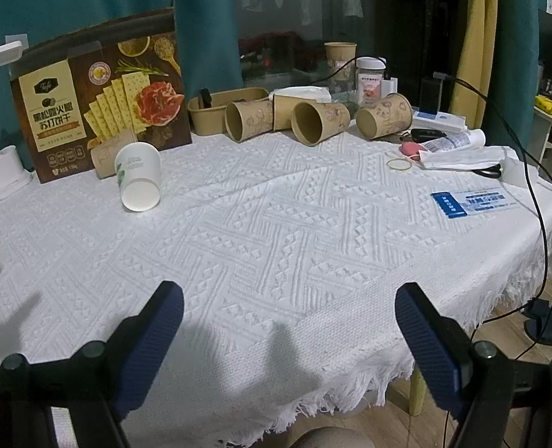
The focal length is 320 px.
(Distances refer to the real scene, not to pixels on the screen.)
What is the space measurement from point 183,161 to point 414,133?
15.73 inches

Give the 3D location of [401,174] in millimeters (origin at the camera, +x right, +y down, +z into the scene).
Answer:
(176, -68, 413)

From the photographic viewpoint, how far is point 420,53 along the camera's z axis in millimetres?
942

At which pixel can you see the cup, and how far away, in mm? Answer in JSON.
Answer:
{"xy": [139, 178], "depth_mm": 366}

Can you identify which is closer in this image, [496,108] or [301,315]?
[301,315]

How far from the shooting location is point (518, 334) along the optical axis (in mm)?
880

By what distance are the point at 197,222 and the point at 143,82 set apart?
11.70 inches

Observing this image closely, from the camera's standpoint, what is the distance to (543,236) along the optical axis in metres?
0.30

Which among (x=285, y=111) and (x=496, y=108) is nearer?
(x=285, y=111)

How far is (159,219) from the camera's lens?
377 mm

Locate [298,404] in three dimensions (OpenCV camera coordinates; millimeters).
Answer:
(16, 143, 219)

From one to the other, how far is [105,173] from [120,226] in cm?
15.8

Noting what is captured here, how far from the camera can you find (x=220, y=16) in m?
0.51

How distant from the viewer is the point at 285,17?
0.95 metres

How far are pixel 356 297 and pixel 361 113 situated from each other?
349 millimetres

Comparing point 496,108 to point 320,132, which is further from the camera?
point 496,108

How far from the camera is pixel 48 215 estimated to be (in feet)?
1.31

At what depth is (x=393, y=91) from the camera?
1.768ft
